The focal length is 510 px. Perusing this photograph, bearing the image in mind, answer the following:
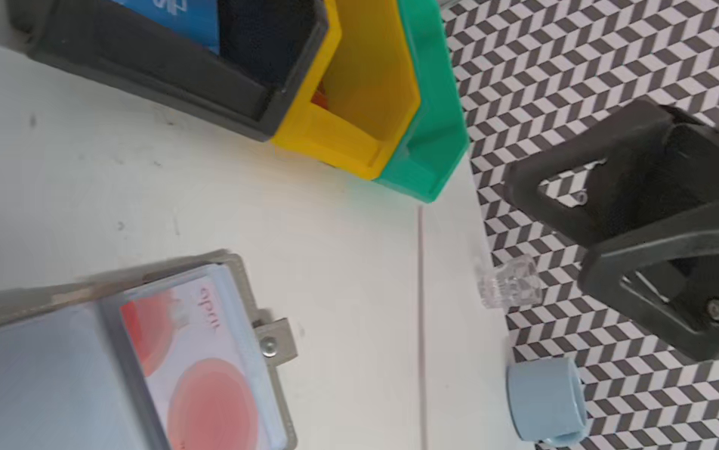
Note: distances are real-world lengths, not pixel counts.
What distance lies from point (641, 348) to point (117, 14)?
2.560ft

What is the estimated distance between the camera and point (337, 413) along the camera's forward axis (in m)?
0.320

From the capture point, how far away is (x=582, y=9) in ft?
2.603

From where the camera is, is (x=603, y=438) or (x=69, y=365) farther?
(x=603, y=438)

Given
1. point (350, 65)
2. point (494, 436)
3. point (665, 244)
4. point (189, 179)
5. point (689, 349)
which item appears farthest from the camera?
point (494, 436)

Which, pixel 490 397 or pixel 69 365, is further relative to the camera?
pixel 490 397

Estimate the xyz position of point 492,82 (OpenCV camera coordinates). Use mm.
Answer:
(231, -218, 848)

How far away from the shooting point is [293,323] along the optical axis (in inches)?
12.11

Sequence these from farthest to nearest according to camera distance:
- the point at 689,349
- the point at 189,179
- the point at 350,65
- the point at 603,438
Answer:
the point at 603,438
the point at 350,65
the point at 189,179
the point at 689,349

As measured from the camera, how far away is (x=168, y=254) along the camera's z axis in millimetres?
244

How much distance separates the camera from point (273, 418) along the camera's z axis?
0.841ft

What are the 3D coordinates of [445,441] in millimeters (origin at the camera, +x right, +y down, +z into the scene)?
(82, 188, 449)

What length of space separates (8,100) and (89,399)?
10.6 centimetres

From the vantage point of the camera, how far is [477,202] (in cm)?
84.6

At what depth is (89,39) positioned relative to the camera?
195mm

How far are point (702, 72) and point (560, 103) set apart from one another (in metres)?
0.200

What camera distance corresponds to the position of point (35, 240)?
7.64 inches

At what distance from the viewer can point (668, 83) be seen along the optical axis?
2.412 feet

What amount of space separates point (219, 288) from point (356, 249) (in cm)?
16.8

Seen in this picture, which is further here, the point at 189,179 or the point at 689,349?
the point at 189,179

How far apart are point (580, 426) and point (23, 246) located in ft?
2.104

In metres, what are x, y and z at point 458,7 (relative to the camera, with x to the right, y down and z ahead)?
(0.178, -0.342, 0.880)

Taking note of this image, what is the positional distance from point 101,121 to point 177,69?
0.040 meters
